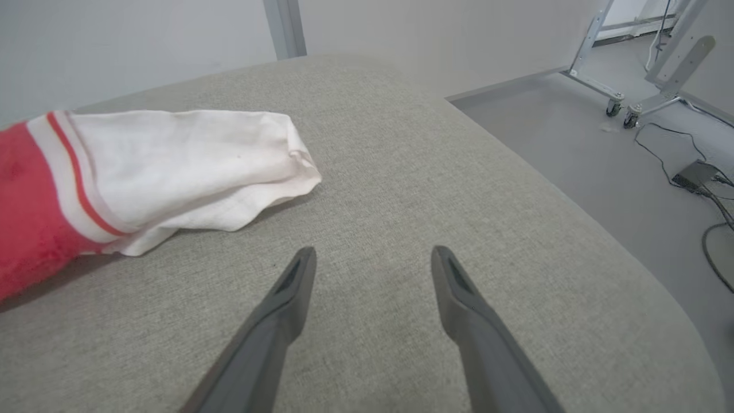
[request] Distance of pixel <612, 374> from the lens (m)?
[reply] 0.126m
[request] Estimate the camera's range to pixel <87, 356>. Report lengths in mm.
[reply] 127mm
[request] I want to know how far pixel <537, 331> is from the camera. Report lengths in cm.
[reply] 13.8cm
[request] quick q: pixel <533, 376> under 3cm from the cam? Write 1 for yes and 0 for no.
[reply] 0
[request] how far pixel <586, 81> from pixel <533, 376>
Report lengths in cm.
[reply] 127.3cm
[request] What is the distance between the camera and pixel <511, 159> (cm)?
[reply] 22.6cm
